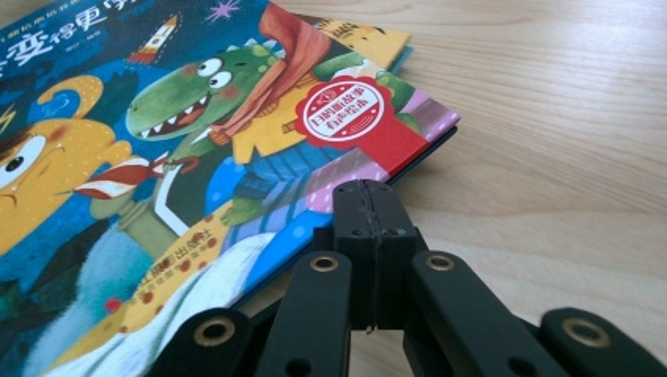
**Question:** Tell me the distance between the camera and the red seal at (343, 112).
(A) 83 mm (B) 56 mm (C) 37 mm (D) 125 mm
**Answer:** (D)

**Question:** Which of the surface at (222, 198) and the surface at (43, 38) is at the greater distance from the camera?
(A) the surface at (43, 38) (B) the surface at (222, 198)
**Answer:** (A)

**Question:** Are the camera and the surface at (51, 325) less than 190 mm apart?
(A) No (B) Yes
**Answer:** (B)

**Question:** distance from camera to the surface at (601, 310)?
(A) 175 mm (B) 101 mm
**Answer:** (B)

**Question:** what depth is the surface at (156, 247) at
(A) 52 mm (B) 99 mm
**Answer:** (B)

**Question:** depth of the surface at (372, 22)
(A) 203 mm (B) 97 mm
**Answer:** (A)

